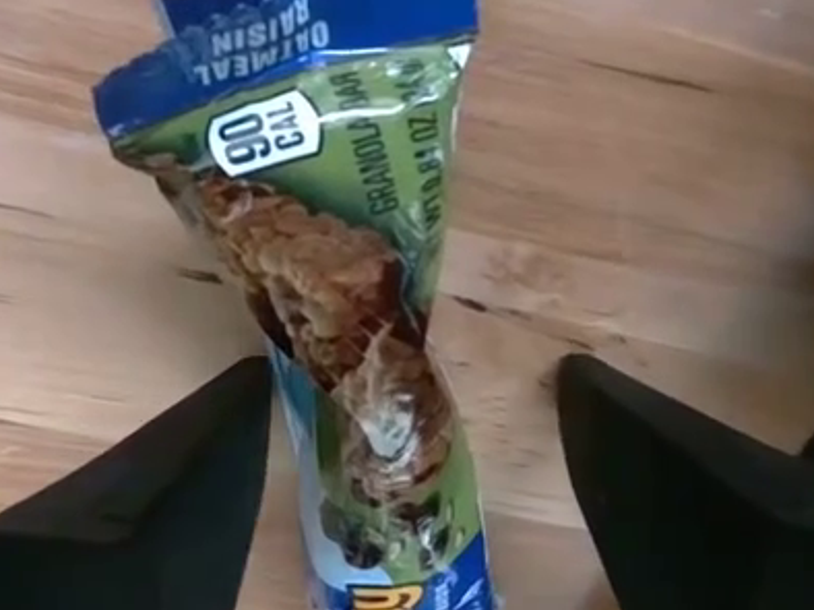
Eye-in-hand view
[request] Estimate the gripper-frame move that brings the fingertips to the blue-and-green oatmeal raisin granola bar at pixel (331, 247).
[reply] 1.3 cm to the left, 3.2 cm up, 2.5 cm back.
